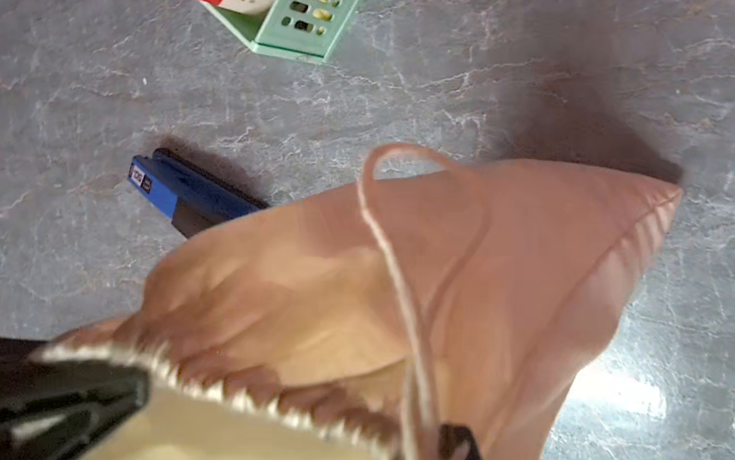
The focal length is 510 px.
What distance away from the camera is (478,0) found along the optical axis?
0.358 meters

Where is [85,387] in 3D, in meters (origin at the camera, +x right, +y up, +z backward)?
(-0.071, -0.036, -0.147)

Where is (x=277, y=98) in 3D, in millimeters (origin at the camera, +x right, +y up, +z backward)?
(-77, 112, -458)

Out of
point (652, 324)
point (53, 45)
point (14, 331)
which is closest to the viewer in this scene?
point (652, 324)

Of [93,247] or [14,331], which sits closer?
[93,247]

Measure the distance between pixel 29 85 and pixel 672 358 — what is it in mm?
690

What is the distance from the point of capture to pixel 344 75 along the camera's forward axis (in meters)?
0.422

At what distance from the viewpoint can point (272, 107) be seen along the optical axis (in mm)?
462

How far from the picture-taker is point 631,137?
32.6 centimetres

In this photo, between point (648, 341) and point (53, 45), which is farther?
point (53, 45)

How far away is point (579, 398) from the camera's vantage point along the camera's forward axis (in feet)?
1.239

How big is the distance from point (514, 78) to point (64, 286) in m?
0.551

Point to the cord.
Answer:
[407,265]

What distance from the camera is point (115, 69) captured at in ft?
1.788

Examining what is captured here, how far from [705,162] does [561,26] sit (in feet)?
0.426

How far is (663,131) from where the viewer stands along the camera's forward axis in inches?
12.44

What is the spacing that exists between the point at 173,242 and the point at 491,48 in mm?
365

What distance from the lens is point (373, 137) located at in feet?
1.374
